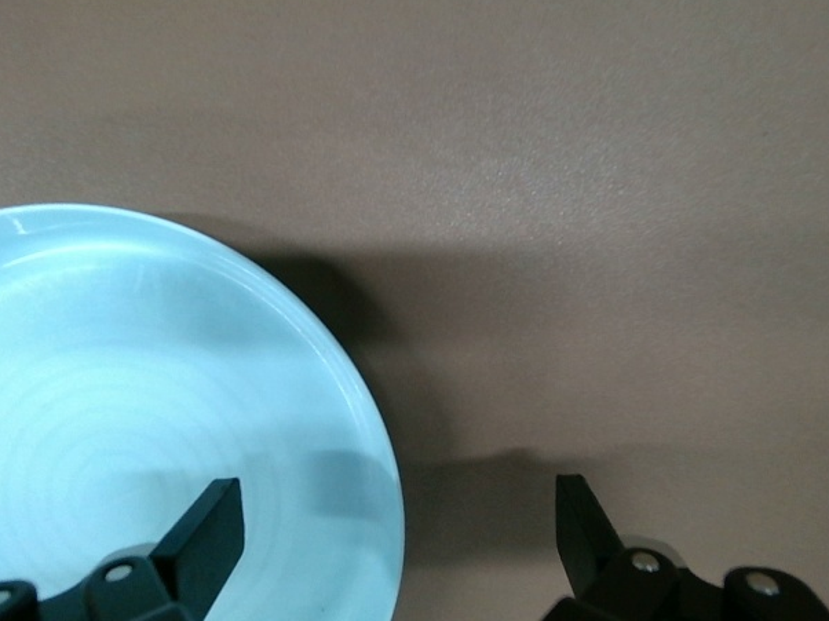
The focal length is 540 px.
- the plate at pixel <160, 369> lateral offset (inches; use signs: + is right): -2.9
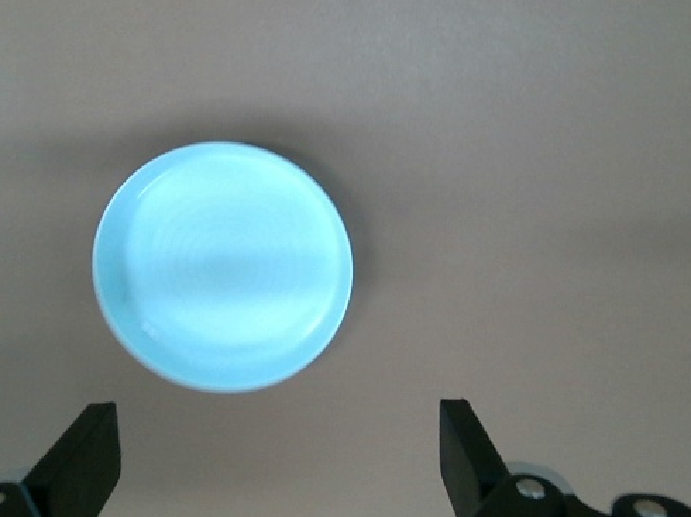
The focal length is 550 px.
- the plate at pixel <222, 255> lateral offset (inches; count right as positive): -2.2
